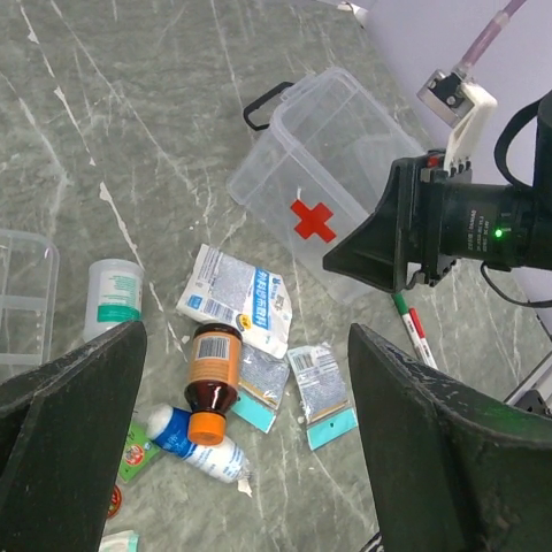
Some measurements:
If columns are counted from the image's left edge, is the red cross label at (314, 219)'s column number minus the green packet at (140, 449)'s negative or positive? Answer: positive
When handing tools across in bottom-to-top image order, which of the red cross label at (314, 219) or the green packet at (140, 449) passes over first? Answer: the green packet
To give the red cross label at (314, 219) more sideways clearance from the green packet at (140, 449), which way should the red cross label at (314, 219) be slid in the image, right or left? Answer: right
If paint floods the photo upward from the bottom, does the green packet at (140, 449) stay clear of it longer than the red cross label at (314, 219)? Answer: no
